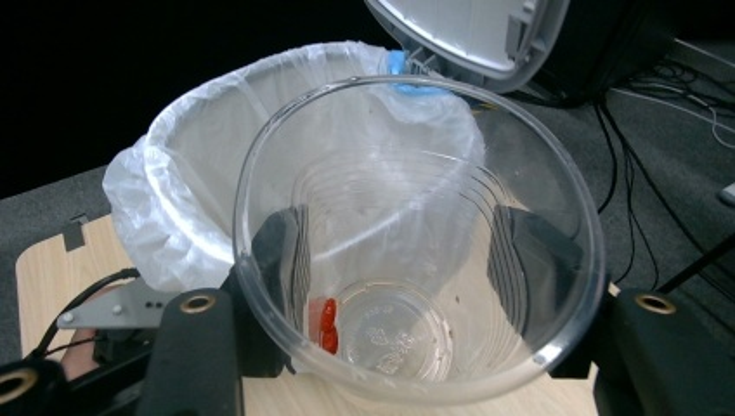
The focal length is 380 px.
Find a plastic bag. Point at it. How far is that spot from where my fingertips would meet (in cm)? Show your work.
Where the fingertips would meet: at (396, 229), depth: about 11.2 cm
Plastic bag: at (169, 182), depth: about 22.6 cm
Ahead = object depth - fingertip depth = 22.6 - 11.2 = 11.4 cm
Right of the fingertips: about -12.8 cm
Down from the fingertips: about -2.1 cm
Total distance = sqrt(ahead^2 + right^2 + down^2) = sqrt(11.4^2 + (-12.8)^2 + (-2.1)^2) = 17.3 cm
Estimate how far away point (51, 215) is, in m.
1.297
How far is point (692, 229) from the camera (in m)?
1.232
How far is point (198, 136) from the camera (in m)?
0.289
